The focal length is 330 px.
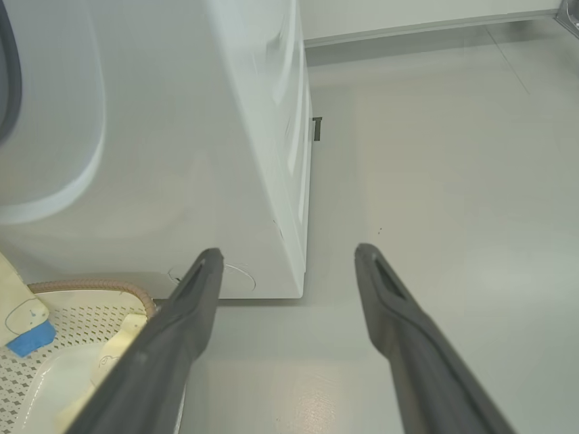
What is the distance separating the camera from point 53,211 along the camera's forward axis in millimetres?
323

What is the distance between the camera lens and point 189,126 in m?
0.223

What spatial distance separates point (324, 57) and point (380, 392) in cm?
77.2

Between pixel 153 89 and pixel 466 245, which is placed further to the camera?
pixel 466 245

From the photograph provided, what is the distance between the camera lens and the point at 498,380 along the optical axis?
1.179ft

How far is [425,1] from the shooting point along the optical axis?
664mm

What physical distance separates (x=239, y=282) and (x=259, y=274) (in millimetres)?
40

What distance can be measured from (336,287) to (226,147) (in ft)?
0.980

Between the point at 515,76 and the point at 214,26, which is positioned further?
the point at 515,76

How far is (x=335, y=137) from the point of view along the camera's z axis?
2.179 ft

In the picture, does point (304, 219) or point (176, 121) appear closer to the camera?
point (176, 121)

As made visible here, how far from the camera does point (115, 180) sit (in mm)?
275

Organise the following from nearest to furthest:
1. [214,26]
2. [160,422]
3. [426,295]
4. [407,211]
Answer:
[160,422], [214,26], [426,295], [407,211]

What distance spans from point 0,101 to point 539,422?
1.855 ft

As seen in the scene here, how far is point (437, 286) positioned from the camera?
0.446 meters

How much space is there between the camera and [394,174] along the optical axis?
582 mm

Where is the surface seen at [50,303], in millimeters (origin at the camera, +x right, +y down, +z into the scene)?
(-303, 109, 415)

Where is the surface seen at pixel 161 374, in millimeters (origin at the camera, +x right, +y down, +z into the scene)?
(-27, 33, 70)

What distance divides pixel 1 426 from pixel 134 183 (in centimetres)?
41.9

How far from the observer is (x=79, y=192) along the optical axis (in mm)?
297

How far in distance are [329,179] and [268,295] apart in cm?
25.7

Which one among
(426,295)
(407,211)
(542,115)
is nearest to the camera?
(426,295)

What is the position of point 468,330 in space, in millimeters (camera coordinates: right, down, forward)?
(219, 138, 403)
